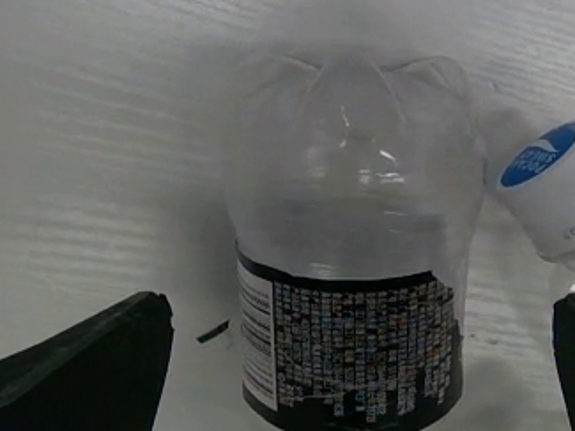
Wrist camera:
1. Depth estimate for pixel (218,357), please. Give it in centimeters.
Roughly 21.0 cm.
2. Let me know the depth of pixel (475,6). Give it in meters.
Roughly 0.183 m.
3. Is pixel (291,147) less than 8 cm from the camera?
No.
